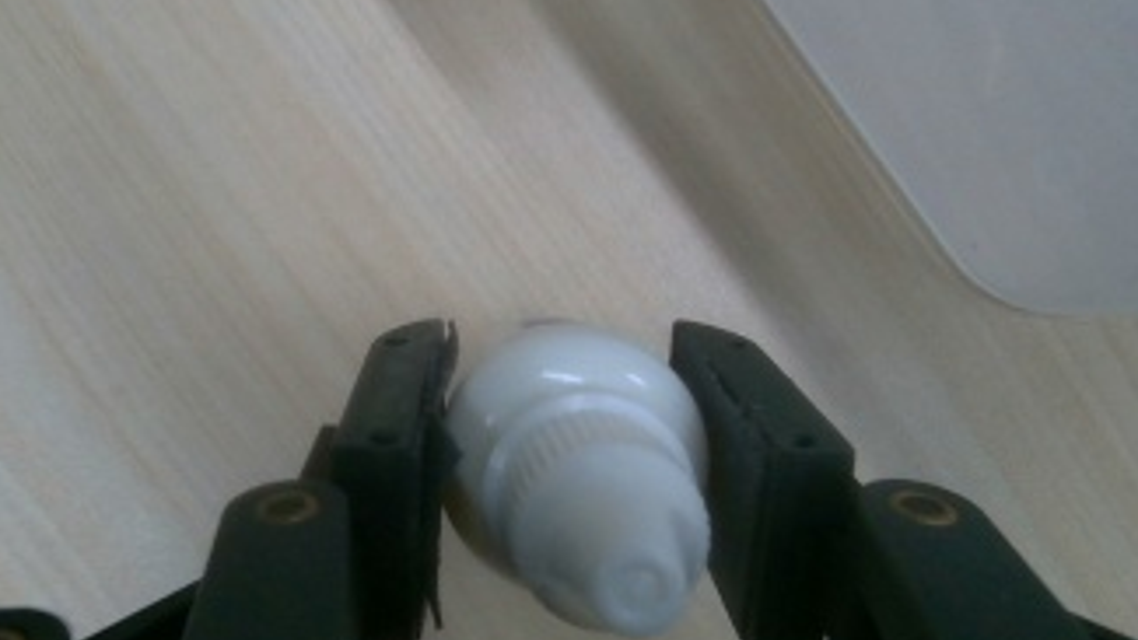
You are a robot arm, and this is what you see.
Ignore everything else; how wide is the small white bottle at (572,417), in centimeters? Just about 2.6 cm.
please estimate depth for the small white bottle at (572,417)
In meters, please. The small white bottle at (572,417) sits about 0.077 m away.
